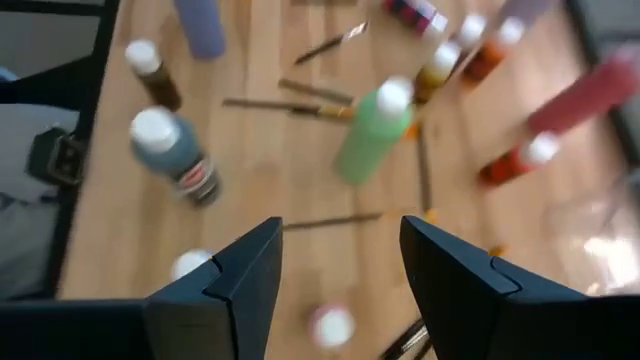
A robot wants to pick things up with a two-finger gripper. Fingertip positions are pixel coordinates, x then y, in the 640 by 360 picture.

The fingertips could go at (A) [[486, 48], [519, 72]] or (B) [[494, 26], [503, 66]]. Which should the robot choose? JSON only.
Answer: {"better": "B", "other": "slips"}

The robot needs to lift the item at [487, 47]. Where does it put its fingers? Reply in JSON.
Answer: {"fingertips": [[481, 35], [513, 59]]}

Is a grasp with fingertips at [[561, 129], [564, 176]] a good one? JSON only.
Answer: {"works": false, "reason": "misses"}

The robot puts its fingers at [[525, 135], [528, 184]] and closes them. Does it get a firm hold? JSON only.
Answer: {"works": true}

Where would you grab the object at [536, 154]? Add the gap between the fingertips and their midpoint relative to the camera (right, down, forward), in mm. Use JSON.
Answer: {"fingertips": [[511, 139], [539, 177]], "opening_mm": 52, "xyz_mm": [236, -21, 368]}

